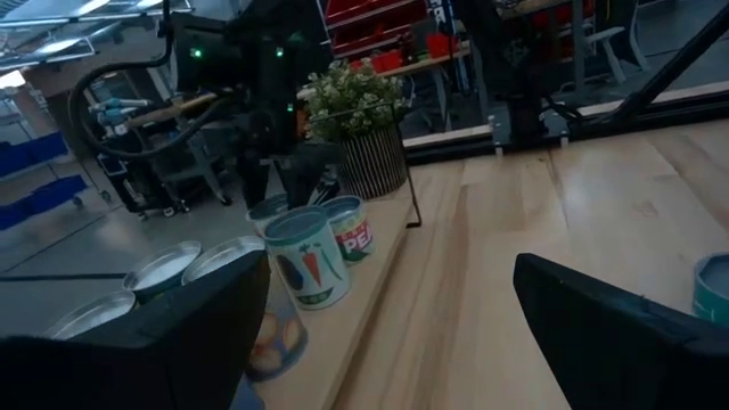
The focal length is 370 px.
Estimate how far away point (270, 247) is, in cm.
33.0
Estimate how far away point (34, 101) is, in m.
4.040
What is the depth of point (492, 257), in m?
0.424
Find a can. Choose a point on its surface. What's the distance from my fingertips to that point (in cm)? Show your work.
Where the fingertips would meet: at (400, 273), depth: about 11.0 cm
Can: at (300, 235), depth: about 32.3 cm
Ahead = object depth - fingertip depth = 32.3 - 11.0 = 21.3 cm
Right of the fingertips: about -6.8 cm
Down from the fingertips: about 0.4 cm
Total distance = sqrt(ahead^2 + right^2 + down^2) = sqrt(21.3^2 + (-6.8)^2 + 0.4^2) = 22.4 cm
